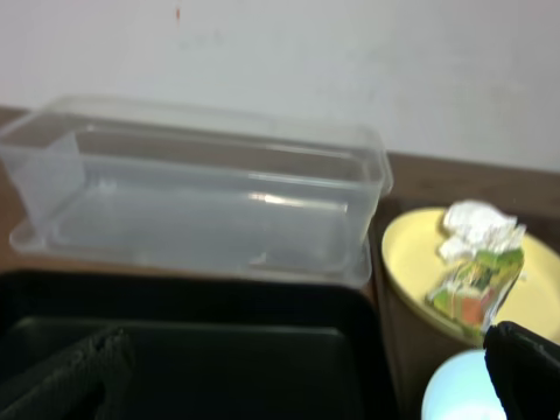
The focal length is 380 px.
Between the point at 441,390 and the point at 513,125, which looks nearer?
the point at 441,390

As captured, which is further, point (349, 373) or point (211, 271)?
point (211, 271)

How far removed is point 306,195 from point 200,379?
149mm

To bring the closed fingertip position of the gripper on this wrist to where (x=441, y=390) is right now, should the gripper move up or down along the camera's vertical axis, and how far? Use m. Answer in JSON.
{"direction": "down", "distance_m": 0.075}

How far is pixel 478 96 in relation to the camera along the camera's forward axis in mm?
551

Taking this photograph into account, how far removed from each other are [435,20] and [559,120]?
10.09 inches

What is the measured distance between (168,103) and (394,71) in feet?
1.153

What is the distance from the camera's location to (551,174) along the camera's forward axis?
58.2cm

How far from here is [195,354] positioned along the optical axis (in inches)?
10.65

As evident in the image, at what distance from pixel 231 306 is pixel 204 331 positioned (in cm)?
2.8

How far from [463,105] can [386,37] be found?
15.9 centimetres

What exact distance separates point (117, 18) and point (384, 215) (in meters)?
0.464

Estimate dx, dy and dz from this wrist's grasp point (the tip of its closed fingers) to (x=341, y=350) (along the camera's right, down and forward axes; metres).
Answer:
(0.041, 0.072, 0.187)

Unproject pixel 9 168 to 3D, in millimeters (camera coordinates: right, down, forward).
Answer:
(-215, -33, 315)

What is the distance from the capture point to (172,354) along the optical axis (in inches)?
10.62

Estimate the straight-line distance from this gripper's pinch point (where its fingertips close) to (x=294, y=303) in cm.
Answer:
19.5

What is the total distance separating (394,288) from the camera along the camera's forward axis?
0.327 metres

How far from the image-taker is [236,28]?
21.34 inches

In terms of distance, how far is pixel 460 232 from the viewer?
37.6 cm

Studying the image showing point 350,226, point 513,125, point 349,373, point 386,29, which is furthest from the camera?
point 513,125

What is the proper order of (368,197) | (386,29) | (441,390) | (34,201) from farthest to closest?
(386,29) → (34,201) → (368,197) → (441,390)

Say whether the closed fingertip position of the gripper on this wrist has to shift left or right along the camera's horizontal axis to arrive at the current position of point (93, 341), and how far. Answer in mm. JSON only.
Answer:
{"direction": "left", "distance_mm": 47}

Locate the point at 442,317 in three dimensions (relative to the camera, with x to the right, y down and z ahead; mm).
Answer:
(132, 88, 298)

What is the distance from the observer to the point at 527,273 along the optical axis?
1.195ft

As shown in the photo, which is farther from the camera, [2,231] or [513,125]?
[513,125]

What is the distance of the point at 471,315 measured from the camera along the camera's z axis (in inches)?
11.73

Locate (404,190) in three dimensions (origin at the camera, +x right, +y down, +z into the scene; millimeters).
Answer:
(167, -26, 496)
